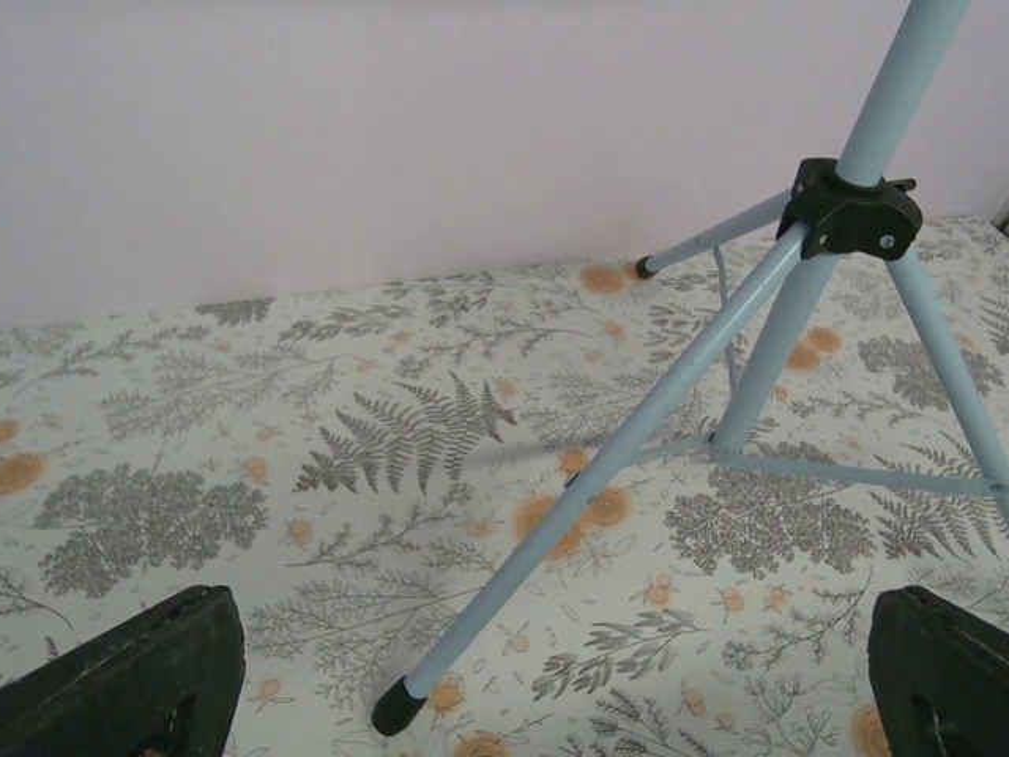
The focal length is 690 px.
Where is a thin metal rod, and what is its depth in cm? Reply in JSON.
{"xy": [771, 268], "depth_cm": 29.3}
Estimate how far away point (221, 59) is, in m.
0.417
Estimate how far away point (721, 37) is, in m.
0.520
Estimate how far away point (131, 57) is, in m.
0.401
